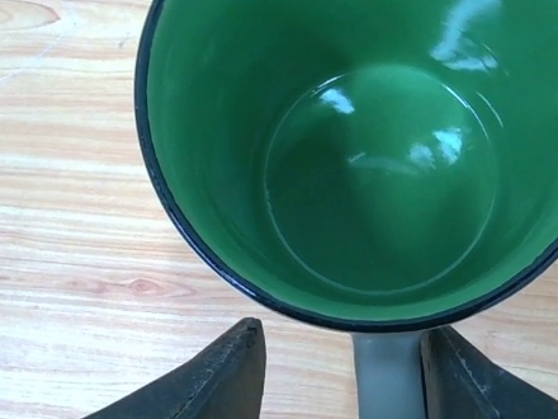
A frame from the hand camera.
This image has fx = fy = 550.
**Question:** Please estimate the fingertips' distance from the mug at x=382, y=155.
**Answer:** Looks like 0.057 m.

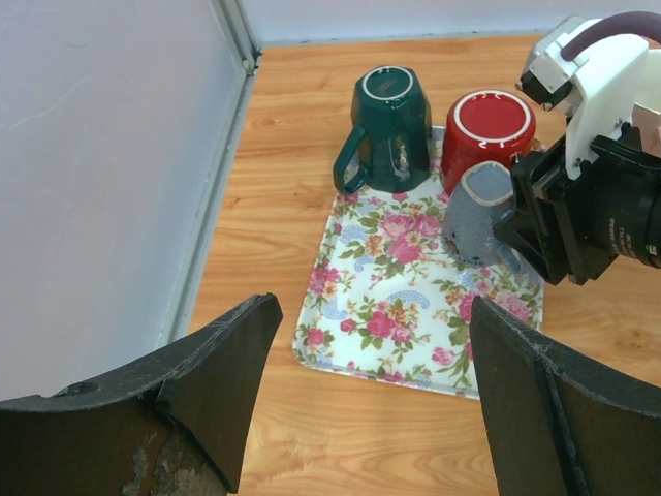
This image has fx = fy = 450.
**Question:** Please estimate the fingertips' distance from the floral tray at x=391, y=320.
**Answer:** Looks like 0.269 m.

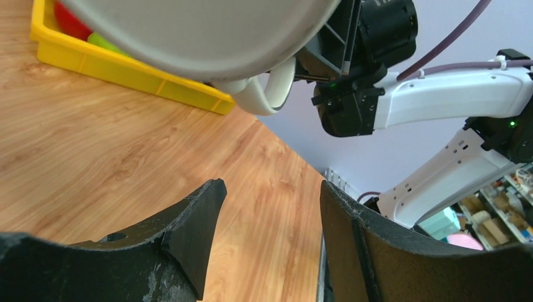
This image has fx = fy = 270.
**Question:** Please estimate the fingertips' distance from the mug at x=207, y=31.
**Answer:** Looks like 0.089 m.

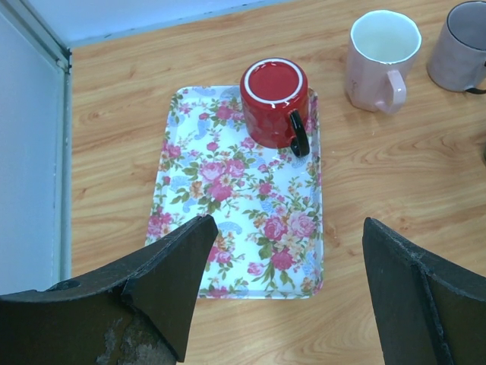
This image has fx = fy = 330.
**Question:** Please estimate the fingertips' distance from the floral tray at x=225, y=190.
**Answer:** Looks like 0.292 m.

